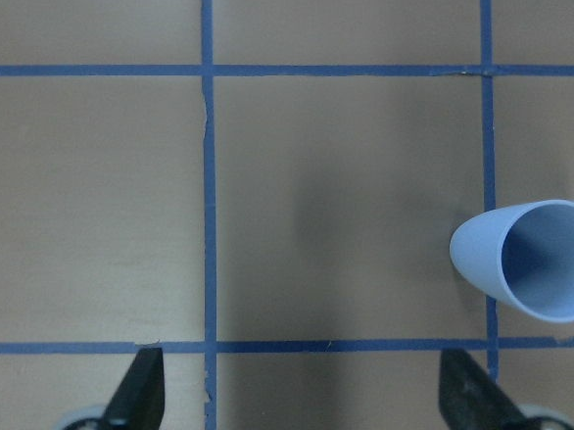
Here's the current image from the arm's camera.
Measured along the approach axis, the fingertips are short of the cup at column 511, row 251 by 22.7 centimetres.
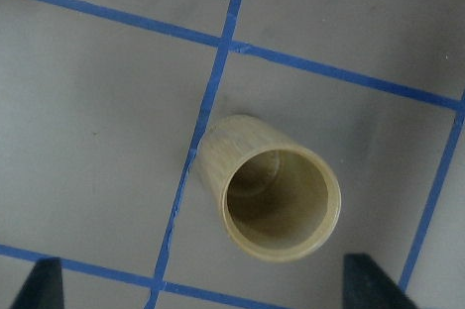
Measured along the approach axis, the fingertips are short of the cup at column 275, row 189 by 24.0 centimetres.
